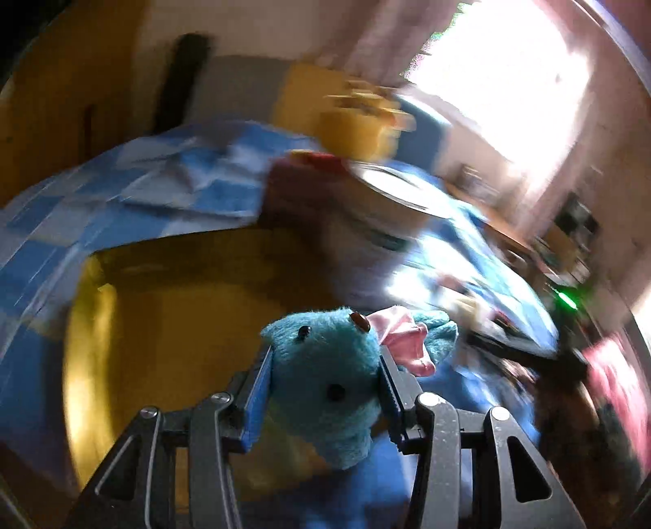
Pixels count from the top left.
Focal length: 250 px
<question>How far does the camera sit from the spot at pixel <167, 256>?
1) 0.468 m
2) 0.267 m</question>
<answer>2</answer>
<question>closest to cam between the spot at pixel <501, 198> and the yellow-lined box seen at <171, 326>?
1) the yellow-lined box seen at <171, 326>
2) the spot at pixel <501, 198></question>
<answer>1</answer>
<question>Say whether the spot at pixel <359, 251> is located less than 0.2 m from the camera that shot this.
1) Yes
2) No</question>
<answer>2</answer>
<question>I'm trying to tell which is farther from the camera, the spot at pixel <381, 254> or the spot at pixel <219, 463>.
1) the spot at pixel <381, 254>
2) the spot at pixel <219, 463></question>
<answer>1</answer>
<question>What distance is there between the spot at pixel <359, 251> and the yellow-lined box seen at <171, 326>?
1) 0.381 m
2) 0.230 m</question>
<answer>2</answer>
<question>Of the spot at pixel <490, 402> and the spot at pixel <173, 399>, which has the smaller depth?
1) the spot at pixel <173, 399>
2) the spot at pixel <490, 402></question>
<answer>1</answer>
